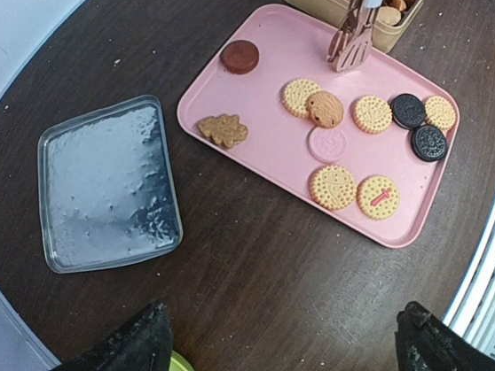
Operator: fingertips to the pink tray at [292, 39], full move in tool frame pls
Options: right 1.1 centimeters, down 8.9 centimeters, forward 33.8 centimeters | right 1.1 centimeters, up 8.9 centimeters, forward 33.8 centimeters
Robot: right 1.1 centimeters, up 8.9 centimeters, forward 33.8 centimeters
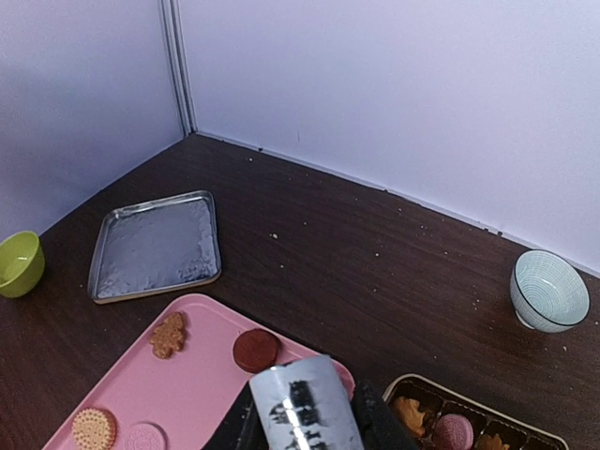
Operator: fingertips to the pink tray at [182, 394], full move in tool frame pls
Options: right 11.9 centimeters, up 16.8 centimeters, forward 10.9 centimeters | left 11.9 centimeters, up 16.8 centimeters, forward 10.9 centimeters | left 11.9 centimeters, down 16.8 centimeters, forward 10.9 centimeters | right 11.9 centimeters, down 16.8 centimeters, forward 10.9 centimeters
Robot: left 11.9 centimeters, down 16.8 centimeters, forward 10.9 centimeters
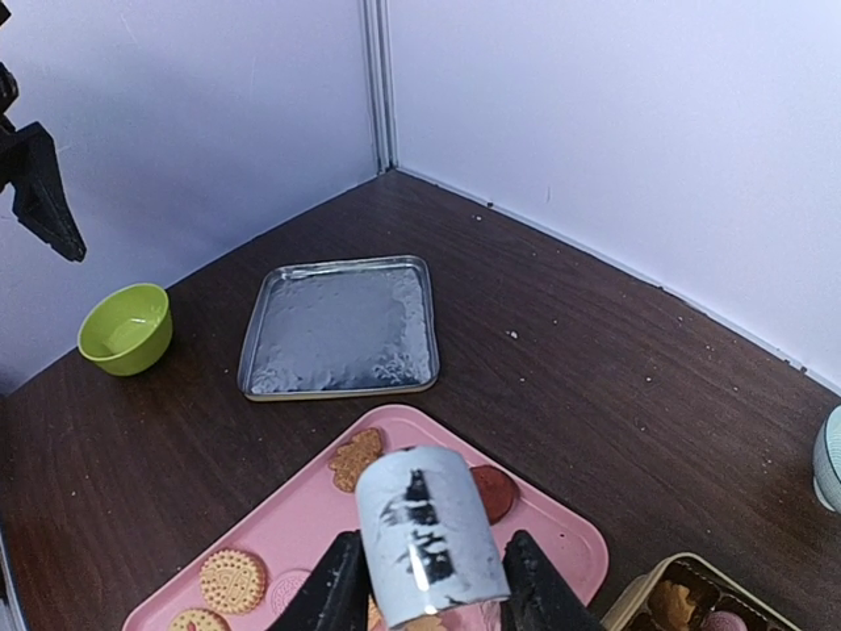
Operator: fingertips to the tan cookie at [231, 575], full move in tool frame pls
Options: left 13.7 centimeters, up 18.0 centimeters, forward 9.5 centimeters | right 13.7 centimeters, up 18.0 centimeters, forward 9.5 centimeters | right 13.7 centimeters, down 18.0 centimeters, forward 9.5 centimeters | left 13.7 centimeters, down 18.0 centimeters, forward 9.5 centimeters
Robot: left 13.7 centimeters, down 18.0 centimeters, forward 9.5 centimeters
